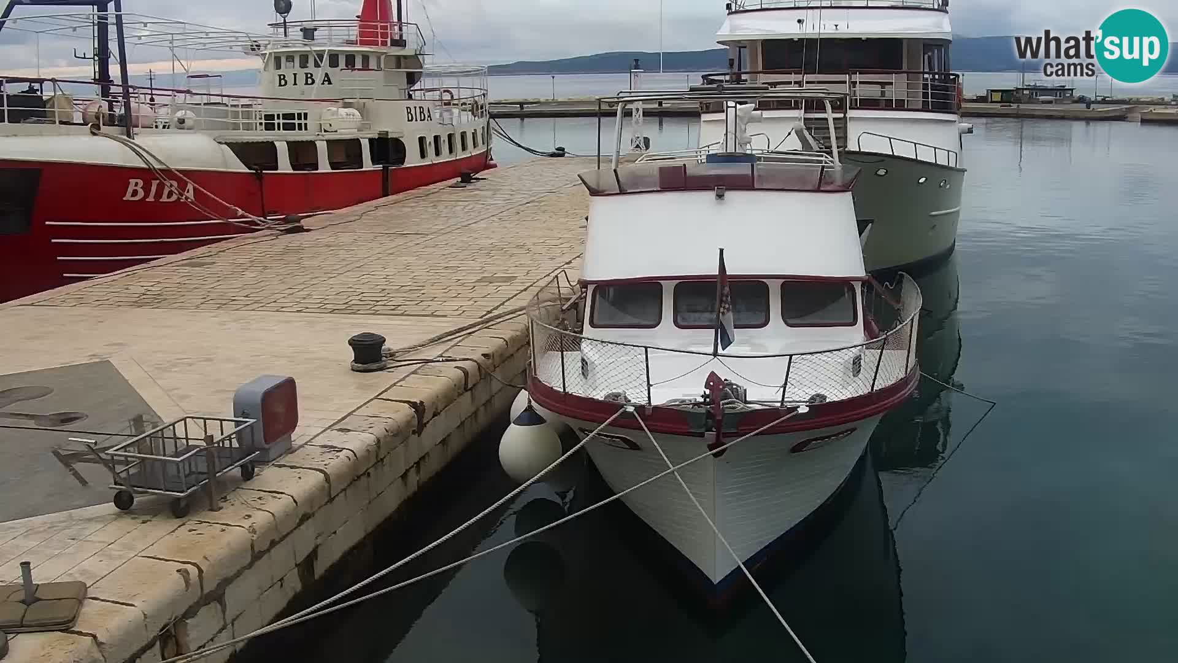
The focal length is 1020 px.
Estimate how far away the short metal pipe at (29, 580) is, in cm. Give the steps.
Endpoints: (26, 560), (29, 605)
True span ≈ 25.0 cm
Span in pixels = sqrt((29 - 26)^2 + (605 - 560)^2) = 45 px
Depth = focal length * true span / span in pixels = 1020 * 25.0 / 45 = 566.7 cm
